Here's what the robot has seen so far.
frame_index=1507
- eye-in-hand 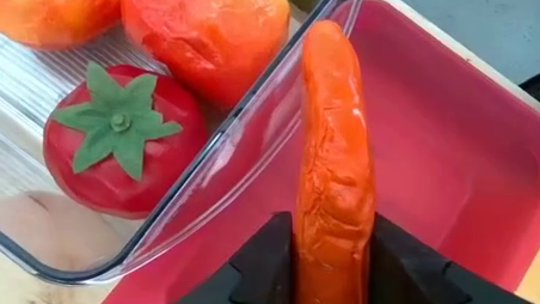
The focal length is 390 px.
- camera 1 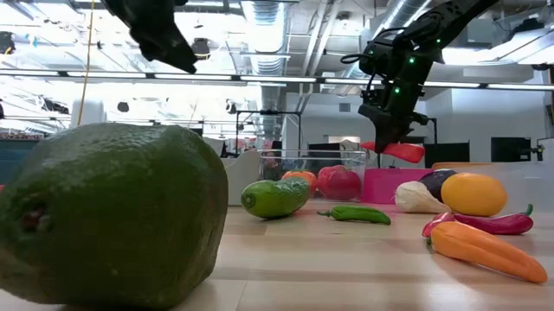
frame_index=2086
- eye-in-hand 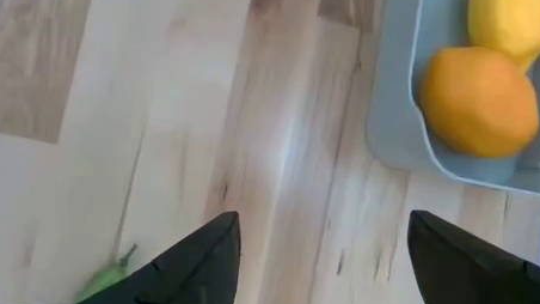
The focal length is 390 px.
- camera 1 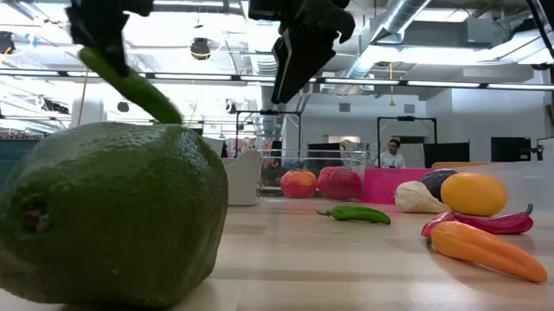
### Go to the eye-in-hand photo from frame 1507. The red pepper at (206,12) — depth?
158 millimetres

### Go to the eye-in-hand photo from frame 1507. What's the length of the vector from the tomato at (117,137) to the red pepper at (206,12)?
60 millimetres

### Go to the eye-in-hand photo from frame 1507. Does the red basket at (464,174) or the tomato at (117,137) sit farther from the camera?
the red basket

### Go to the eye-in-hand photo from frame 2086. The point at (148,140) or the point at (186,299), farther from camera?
the point at (148,140)

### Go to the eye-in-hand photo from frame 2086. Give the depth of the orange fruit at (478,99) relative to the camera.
215 millimetres

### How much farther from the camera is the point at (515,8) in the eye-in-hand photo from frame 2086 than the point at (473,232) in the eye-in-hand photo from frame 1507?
35 millimetres

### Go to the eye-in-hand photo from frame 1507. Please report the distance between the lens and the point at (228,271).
70 millimetres

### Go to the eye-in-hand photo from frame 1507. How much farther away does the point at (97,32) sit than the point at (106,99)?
42 millimetres

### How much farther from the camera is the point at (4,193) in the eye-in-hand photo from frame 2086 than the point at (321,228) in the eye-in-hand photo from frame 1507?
131 millimetres

